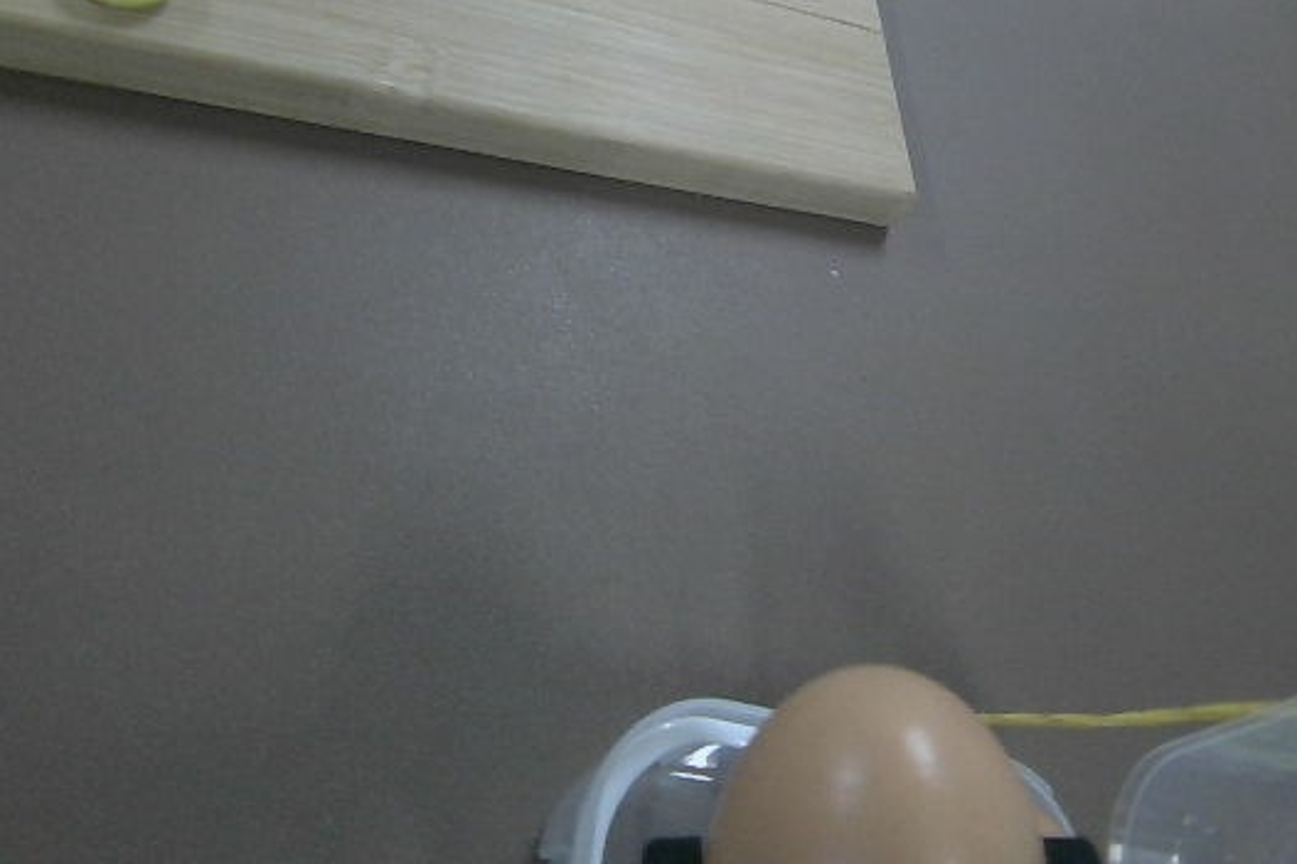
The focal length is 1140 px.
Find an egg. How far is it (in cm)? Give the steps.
Pixel: (872, 766)
Edge pixels: (739, 764), (1010, 764)
Size in the image = 1010 - 739 = 271 px
Real size: about 3.8 cm
Depth = focal length * real size / size in the image = 1140 * 3.8 / 271 = 16.0 cm
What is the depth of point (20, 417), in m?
0.213
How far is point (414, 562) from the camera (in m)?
0.231
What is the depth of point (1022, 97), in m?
0.406
